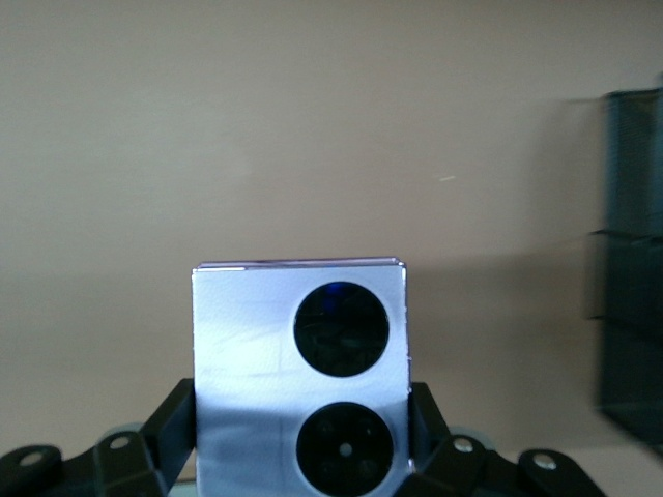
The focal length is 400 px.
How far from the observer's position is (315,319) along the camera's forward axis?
0.134 metres

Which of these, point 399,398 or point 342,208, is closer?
point 399,398

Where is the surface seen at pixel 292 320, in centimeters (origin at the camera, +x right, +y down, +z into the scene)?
(-1.4, 2.4, 13.4)

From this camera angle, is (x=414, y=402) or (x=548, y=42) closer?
(x=414, y=402)

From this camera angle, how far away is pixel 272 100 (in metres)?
0.376

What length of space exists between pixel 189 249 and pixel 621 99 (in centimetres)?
44.0

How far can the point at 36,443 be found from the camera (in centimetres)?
41.2

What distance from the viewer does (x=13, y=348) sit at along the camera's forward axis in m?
0.391

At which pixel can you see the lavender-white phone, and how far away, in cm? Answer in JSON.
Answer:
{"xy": [300, 379], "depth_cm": 13.4}

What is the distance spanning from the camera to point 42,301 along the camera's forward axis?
1.270 feet

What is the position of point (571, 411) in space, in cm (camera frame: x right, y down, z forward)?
(25.2, 17.2, 42.2)

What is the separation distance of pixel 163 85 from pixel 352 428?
0.360 m

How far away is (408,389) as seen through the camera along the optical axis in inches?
5.27

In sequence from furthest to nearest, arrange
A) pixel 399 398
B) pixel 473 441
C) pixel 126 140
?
1. pixel 126 140
2. pixel 399 398
3. pixel 473 441

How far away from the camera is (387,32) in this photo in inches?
14.69

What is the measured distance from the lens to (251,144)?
379mm

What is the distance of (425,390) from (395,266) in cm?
4.6

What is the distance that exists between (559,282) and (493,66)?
0.734ft
